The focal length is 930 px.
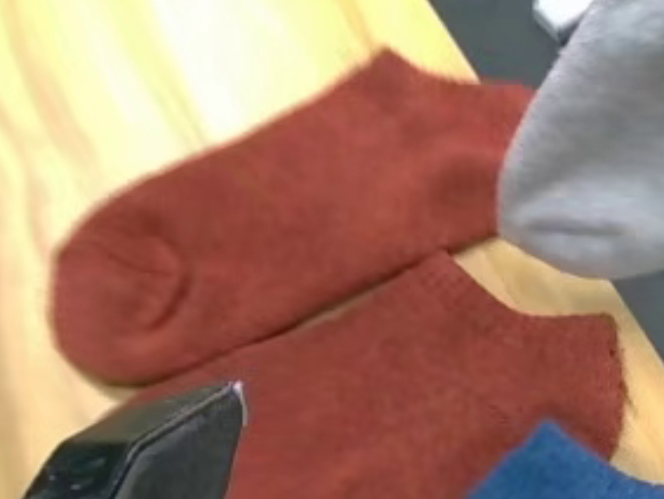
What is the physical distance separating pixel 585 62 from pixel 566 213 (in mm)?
49

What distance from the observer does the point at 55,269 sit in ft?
1.10

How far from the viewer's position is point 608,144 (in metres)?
0.24

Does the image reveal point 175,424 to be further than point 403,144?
No

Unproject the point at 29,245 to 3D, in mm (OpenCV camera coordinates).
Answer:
(-107, -1, 355)

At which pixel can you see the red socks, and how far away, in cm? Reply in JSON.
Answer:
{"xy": [323, 314], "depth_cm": 31.7}

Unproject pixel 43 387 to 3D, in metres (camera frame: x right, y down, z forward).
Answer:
(-0.094, 0.046, 0.323)

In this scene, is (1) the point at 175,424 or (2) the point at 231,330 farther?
(2) the point at 231,330

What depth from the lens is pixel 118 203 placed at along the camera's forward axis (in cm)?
34.1

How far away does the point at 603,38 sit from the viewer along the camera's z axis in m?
0.22

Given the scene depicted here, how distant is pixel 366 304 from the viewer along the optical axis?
310 millimetres

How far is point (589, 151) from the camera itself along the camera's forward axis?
9.69 inches

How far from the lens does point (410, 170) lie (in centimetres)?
32.8

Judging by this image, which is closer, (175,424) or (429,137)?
(175,424)

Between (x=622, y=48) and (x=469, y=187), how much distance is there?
10.9 cm

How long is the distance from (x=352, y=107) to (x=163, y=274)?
0.310 feet

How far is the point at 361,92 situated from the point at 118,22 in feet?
0.39

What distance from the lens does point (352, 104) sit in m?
0.35
